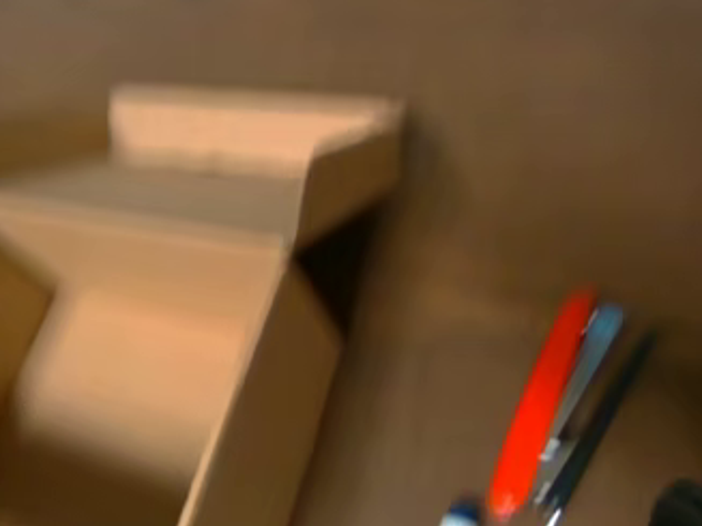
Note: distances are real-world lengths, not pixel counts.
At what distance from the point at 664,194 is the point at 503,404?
134 millimetres

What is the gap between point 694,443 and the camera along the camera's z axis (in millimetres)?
300

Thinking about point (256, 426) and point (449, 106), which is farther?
point (449, 106)

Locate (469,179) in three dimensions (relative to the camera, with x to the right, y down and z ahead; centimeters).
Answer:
(6.4, -4.5, 38.6)

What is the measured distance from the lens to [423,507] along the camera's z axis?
31.1 cm

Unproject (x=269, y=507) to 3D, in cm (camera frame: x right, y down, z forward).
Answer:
(-3.5, 10.5, 29.4)

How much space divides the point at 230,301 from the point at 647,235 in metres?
0.205

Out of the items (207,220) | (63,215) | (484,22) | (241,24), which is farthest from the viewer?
(241,24)

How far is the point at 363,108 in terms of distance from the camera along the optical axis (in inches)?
16.71

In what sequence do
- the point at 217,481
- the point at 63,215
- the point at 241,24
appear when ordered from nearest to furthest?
1. the point at 217,481
2. the point at 63,215
3. the point at 241,24

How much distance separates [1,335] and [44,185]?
0.088m

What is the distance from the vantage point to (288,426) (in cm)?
30.1

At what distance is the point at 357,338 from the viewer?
357 millimetres

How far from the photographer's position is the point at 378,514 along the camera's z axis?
1.031ft

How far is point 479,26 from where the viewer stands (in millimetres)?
433

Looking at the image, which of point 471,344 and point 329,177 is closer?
point 329,177

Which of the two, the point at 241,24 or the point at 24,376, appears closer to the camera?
the point at 24,376

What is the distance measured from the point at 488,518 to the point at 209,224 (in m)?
0.175

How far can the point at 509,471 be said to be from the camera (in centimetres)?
29.9

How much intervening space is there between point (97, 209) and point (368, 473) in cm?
17.6

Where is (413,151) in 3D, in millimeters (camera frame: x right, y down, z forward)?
(35, -63, 403)

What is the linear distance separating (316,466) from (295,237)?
122 millimetres

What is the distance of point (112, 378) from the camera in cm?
37.5
